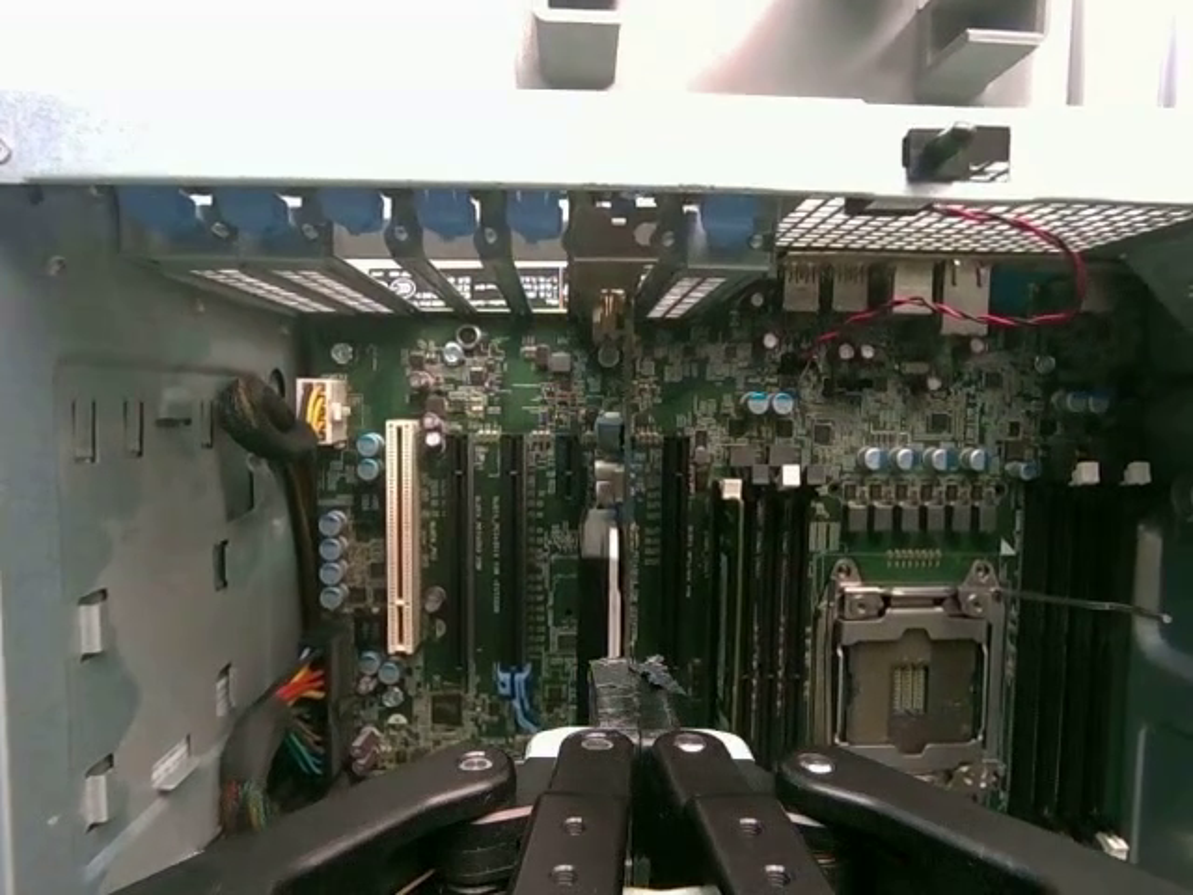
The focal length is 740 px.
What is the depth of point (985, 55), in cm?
26.3
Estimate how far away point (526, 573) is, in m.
0.282
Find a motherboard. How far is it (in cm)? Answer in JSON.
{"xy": [765, 495], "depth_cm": 27.3}
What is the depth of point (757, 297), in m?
0.268
